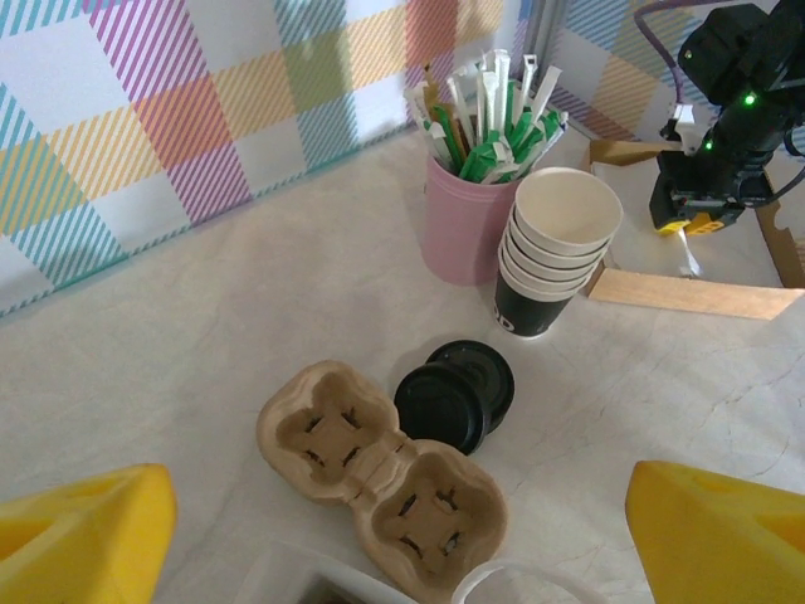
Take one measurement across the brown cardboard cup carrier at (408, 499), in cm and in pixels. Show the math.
Actual size ≈ 21.0 cm
Edge pixels: (285, 386), (479, 564)
Size in the image = √((479 - 285)² + (564 - 386)²) = 263 px
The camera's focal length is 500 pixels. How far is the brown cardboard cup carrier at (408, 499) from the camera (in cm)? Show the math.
Depth = focal length × actual size / size in the image = 500 × 21.0 / 263 = 39.9 cm
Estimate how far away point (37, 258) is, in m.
0.55
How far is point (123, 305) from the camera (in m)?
0.56
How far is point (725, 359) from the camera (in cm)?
52.4
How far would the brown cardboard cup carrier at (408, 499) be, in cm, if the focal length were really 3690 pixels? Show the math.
Depth = focal length × actual size / size in the image = 3690 × 21.0 / 263 = 294.6 cm
